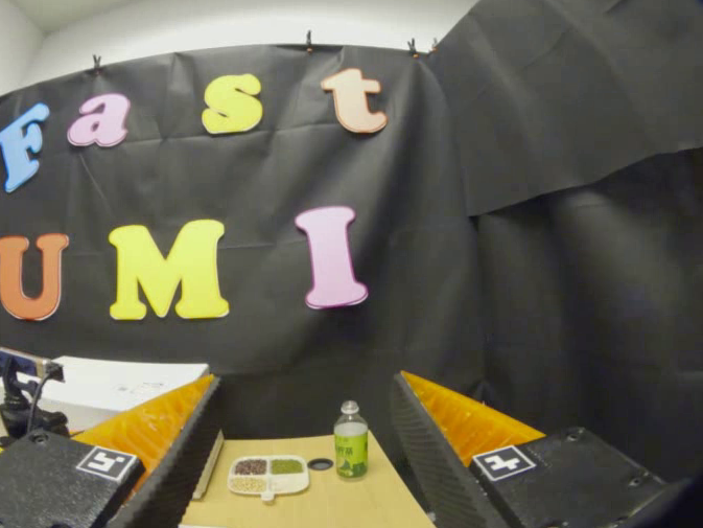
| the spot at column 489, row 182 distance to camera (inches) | 33.3 |
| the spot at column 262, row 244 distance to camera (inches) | 33.7 |
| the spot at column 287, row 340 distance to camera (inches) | 32.9 |
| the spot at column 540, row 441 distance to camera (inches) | 3.1 |
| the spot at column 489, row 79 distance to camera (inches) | 30.1 |
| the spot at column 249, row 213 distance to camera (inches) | 33.8 |
